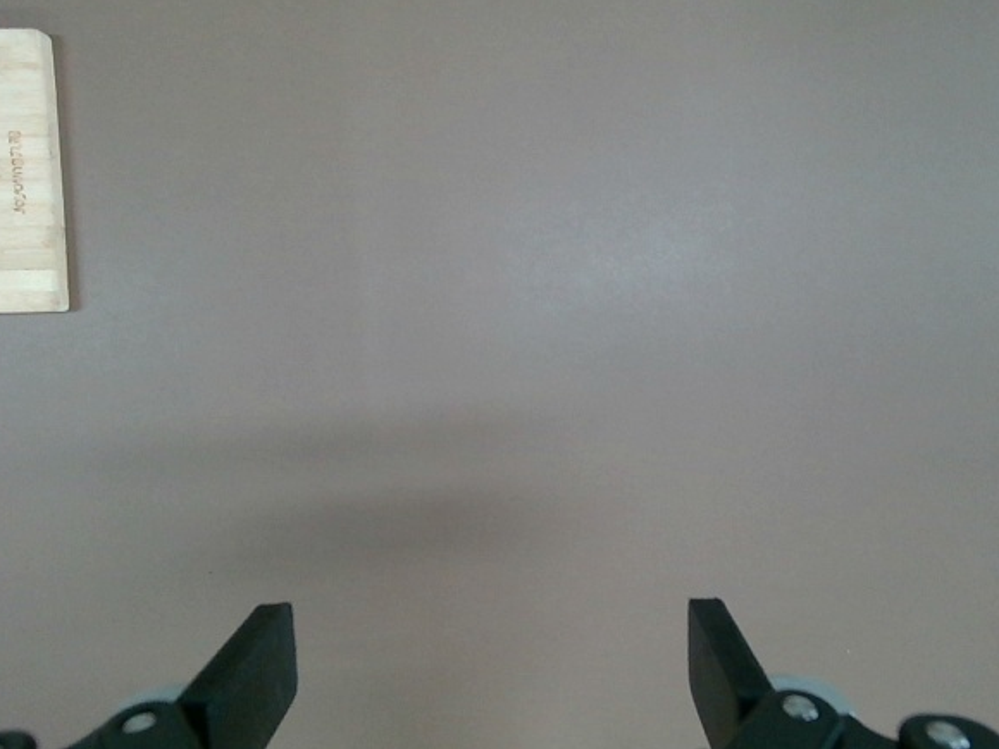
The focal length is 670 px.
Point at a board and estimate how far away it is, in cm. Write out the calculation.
Location: (24, 174)
Opposite edges: (24, 30), (24, 312)
Apparent span = 312 − 30 = 282 px
Actual span ≈ 24.1 cm
Depth = focal length × actual span ÷ apparent span = 670 × 24.1 ÷ 282 = 57.3 cm
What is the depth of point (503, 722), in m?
0.625
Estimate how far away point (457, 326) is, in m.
0.601
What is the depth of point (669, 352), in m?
0.605
